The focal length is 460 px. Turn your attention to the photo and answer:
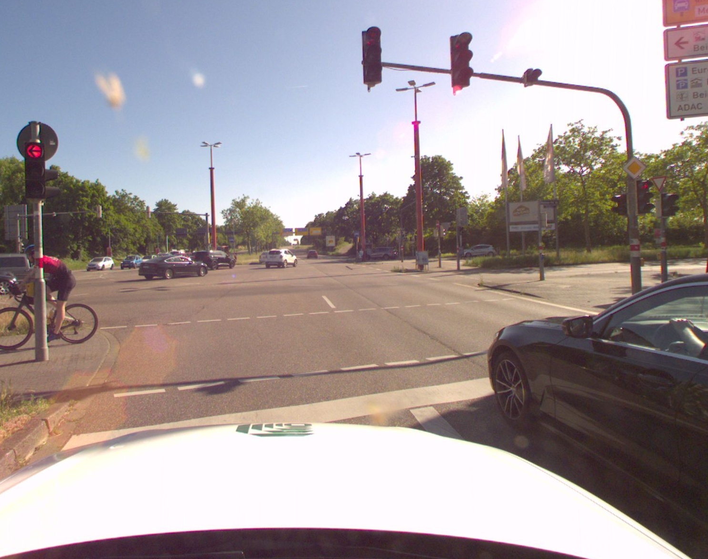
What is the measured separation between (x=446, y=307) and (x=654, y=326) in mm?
9321

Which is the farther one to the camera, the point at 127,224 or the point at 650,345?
the point at 127,224

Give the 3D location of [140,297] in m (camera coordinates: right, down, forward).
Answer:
(-7.46, 0.66, 15.05)

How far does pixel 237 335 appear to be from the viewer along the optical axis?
27.8 ft

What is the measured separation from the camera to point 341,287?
61.8ft

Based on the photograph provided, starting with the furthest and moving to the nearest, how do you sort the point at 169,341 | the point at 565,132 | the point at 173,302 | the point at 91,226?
the point at 91,226 → the point at 565,132 → the point at 173,302 → the point at 169,341

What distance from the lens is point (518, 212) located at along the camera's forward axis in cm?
3700

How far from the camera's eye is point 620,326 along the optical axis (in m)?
3.45

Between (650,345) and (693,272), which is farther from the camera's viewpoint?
(650,345)

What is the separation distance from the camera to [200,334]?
8456 mm

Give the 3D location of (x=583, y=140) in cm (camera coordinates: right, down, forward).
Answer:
(1693, -1060, 3876)

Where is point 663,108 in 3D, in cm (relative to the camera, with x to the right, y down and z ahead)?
(635, -360, 1099)

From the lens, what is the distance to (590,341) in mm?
3512

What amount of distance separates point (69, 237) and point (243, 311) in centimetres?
5715

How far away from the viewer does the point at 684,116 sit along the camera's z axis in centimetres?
1095

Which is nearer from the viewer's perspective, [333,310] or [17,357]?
[17,357]

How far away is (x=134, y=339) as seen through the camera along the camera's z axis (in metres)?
7.88

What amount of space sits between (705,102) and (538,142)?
32361mm

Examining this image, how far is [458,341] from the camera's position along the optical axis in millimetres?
8201

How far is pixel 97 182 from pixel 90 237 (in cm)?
1016

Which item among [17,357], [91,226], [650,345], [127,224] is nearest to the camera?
[650,345]

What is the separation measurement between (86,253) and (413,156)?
5517cm

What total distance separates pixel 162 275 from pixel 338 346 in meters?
19.9
